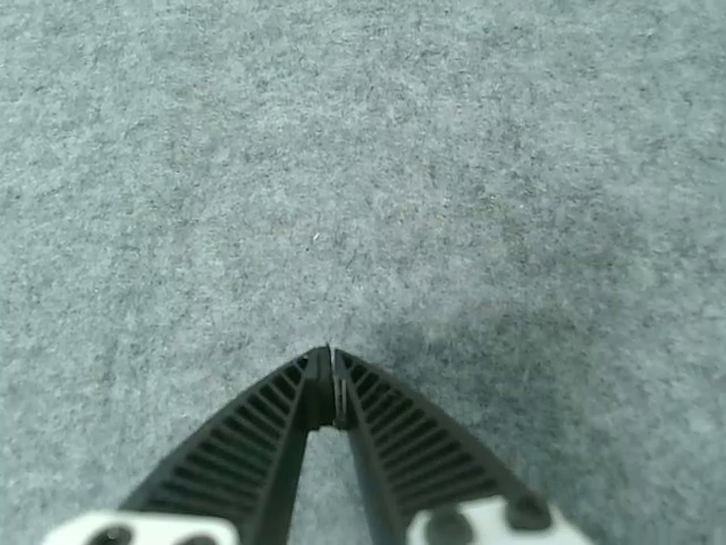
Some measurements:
**Question:** Checking: how far is the surface at x=59, y=307 from the surface at x=150, y=159? Report lengths in cm.
**Answer:** about 6.8cm

**Question:** Is the surface at x=158, y=33 less than 10cm away from where the picture was taken?
**Answer:** no

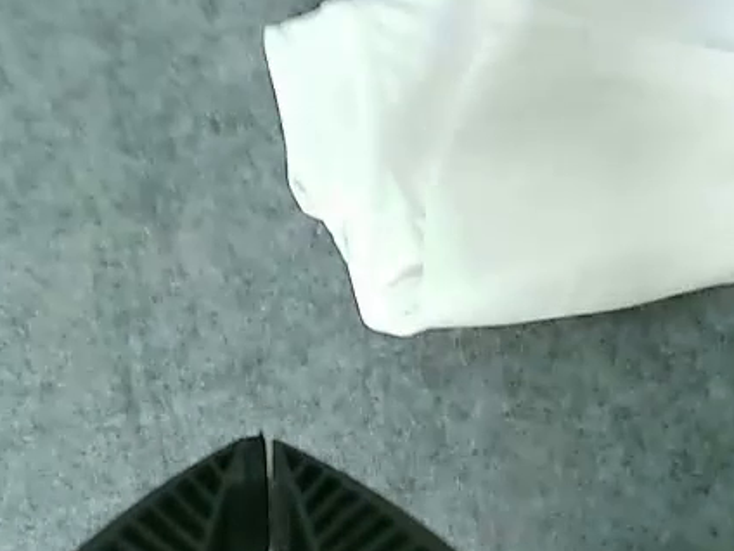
**Question:** Checking: how far is the surface at x=492, y=305 from the surface at x=430, y=546? Report lengths in cm.
**Answer:** about 13.9cm

**Question:** Is the surface at x=369, y=132 less than 10cm away from where the picture was taken?
**Answer:** no

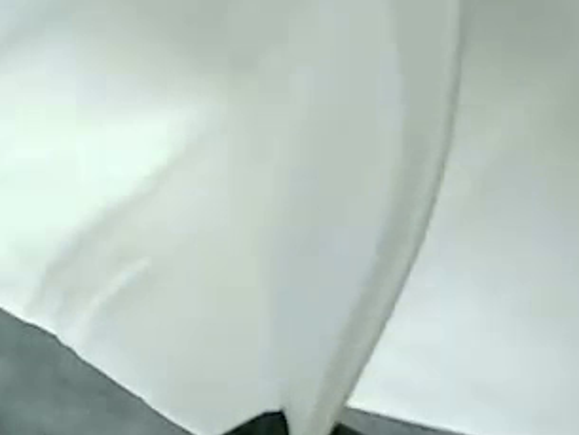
**Question:** Checking: how far is the surface at x=522, y=424 from the surface at x=198, y=354? Report lengths in cm.
**Answer:** about 8.2cm

**Question:** Is the surface at x=348, y=95 less than 46cm away from where the picture was taken?
**Answer:** yes

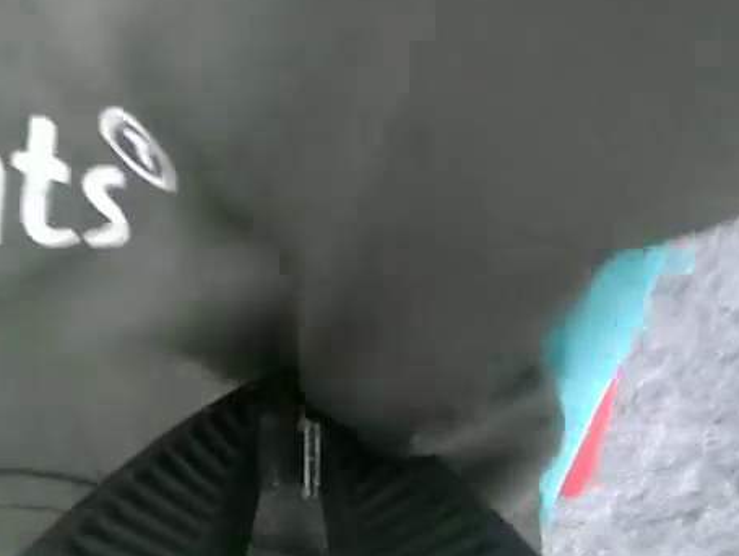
**Question:** Checking: how far is the surface at x=356, y=451 from the surface at x=489, y=543? Report lengths in cm.
**Answer:** about 2.8cm

**Question:** Is the surface at x=140, y=486 less than 21cm away from where the picture was taken?
**Answer:** yes

